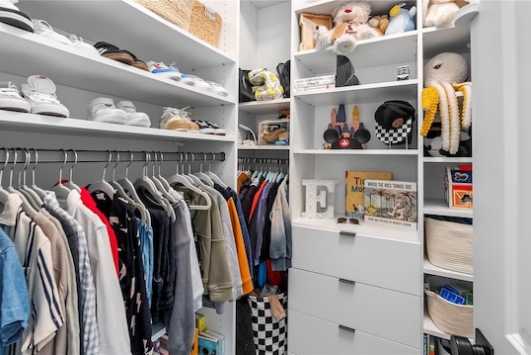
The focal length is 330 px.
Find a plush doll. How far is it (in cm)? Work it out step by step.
Pixel: (446, 98)
Endpoints: (445, 52), (449, 153)
Span in pixels = √((449 - 445)² + (153 - 52)²) = 101 px
Real span ≈ 44.9 cm
Depth = focal length · real span / span in pixels = 330 · 44.9 / 101 = 146.7 cm
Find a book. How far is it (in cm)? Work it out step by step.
Pixel: (391, 203)
Endpoints: (364, 191), (417, 214)
Span in pixels = √((417 - 364)² + (214 - 191)²) = 58 px
Real span ≈ 31.0 cm
Depth = focal length · real span / span in pixels = 330 · 31.0 / 58 = 176.4 cm
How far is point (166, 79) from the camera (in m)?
1.364
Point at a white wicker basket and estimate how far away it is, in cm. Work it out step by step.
Pixel: (449, 310)
Endpoints: (427, 278), (468, 337)
Span in pixels = √((468 - 427)² + (337 - 278)²) = 72 px
Real span ≈ 32.2 cm
Depth = focal length · real span / span in pixels = 330 · 32.2 / 72 = 147.6 cm
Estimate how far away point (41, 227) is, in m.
0.935
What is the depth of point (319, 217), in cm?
200.3
